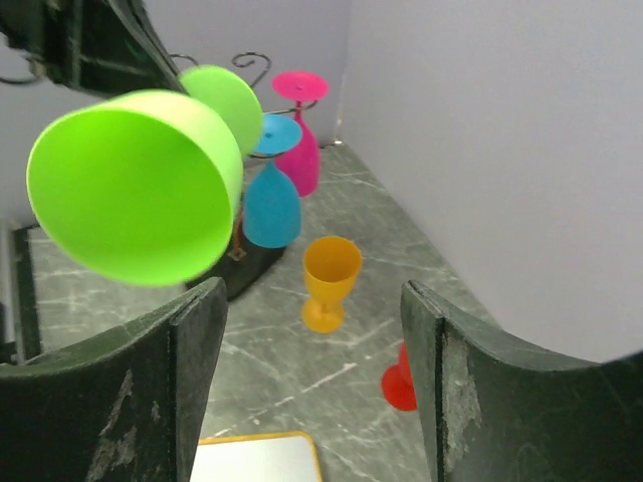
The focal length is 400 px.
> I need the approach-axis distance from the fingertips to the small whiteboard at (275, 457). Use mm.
Approximately 19 millimetres.
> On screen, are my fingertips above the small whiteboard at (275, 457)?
Yes.
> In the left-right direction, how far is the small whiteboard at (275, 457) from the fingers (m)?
Left 0.064 metres.
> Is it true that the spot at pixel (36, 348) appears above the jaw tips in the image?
No.
